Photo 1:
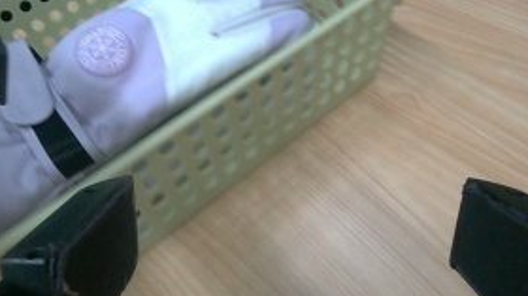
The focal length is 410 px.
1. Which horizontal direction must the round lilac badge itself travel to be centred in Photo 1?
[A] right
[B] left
A
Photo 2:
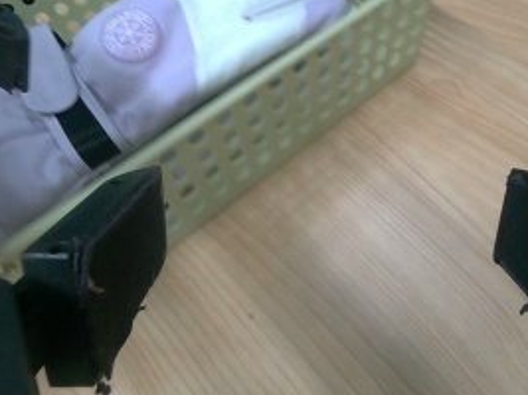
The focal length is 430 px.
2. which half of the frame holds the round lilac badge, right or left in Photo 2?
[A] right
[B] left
B
